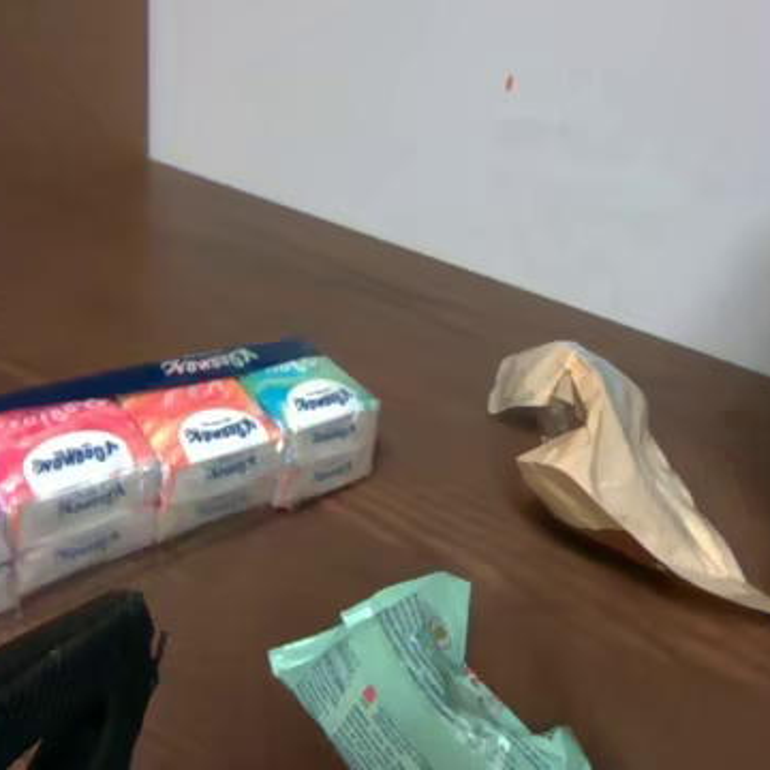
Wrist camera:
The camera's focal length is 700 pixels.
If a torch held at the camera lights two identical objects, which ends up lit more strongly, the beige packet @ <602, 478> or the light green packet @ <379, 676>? The light green packet.
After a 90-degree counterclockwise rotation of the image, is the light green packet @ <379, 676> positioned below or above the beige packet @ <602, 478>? Below.
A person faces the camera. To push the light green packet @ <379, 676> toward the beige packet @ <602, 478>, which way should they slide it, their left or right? Left.
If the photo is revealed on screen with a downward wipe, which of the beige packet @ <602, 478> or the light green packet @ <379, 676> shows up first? The beige packet.
